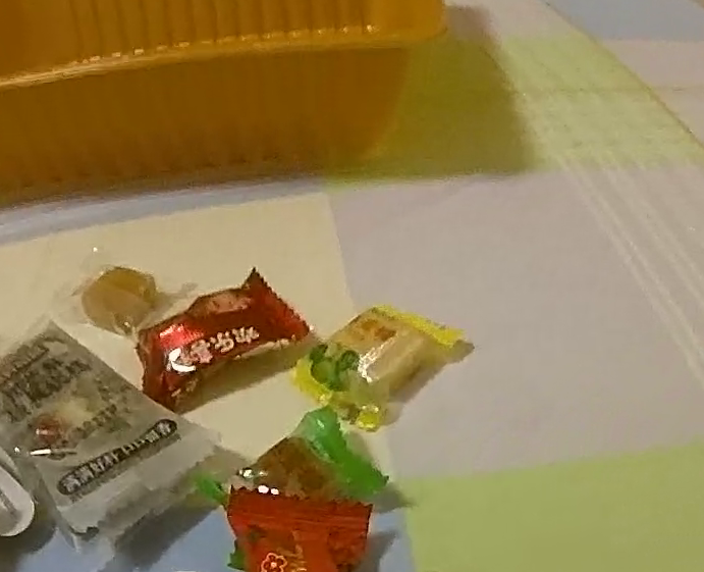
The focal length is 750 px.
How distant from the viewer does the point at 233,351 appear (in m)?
0.225

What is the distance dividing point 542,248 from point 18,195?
0.240 metres

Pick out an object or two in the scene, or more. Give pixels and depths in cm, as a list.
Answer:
- empty orange tray (154, 112): 30.6 cm

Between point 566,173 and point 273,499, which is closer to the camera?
point 273,499

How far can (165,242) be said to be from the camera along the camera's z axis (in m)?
0.296

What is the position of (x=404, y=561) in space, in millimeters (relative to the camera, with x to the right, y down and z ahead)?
(14, 67, 179)

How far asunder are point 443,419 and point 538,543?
48 mm

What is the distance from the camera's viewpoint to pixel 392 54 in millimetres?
286

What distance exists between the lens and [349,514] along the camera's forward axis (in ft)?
0.575

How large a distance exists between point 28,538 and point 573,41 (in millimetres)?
394

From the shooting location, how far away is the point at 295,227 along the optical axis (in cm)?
29.5

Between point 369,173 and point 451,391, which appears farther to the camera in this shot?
point 369,173

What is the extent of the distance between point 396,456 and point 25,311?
6.13 inches

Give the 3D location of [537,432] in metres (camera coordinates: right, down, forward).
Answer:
(0.053, 0.040, 0.208)

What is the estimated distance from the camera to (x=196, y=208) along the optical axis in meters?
0.312

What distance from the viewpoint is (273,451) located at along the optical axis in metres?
0.192

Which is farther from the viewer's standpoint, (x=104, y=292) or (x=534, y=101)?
(x=534, y=101)

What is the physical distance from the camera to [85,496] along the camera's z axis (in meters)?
0.175
